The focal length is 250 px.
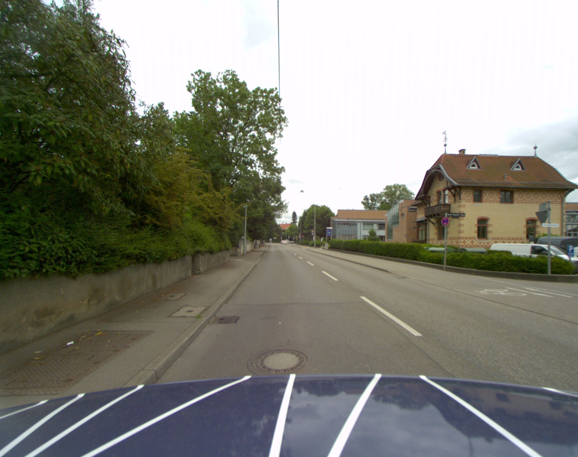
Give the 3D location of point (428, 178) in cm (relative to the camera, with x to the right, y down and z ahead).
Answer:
(1601, -567, 2946)

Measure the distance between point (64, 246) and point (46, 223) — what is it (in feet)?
2.36

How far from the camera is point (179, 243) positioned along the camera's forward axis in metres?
8.21

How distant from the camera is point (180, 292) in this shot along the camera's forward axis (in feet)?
24.6

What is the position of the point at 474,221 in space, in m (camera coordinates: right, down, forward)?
(18.01, -0.63, 24.46)

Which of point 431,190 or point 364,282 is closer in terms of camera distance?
point 364,282

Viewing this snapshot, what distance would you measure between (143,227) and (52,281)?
9.14 ft

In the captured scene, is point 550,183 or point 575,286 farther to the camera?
point 550,183

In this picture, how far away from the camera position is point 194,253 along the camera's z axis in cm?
1082

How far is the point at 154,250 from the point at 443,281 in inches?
384

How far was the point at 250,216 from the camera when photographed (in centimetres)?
3583

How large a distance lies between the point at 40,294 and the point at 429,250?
17170 mm

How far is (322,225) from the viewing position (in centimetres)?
6765

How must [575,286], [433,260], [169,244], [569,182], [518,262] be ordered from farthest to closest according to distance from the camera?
[569,182]
[433,260]
[518,262]
[575,286]
[169,244]

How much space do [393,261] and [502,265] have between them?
5562 mm

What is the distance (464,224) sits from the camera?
2443cm

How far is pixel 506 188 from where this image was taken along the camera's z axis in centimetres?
2495

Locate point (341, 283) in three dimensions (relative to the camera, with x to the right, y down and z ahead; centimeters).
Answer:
(177, 185, 833)

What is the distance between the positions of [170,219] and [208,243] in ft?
16.9

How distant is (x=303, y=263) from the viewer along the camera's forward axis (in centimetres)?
1460

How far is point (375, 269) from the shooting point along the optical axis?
12.5 metres

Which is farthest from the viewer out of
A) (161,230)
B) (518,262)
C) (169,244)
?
(518,262)

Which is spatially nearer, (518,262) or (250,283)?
(250,283)
